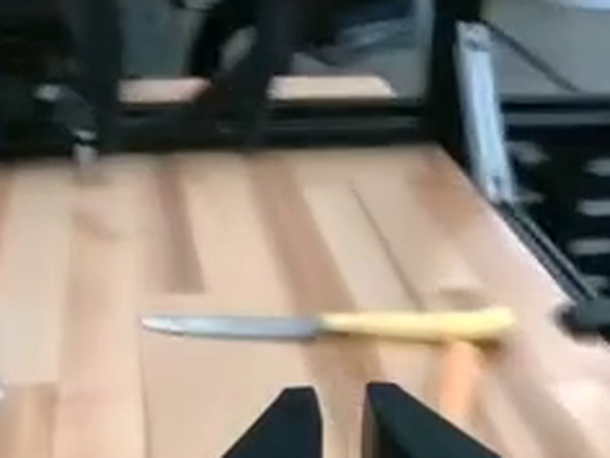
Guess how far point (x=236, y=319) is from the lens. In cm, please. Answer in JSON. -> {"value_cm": 49.9}
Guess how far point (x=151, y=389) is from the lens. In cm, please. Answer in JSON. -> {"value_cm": 43.8}
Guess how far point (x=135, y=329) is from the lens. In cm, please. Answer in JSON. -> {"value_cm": 48.5}
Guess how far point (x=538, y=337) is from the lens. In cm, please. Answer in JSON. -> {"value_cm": 50.6}
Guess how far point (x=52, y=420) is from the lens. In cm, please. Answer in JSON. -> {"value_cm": 41.2}
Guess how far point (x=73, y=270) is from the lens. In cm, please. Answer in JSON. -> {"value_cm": 53.8}
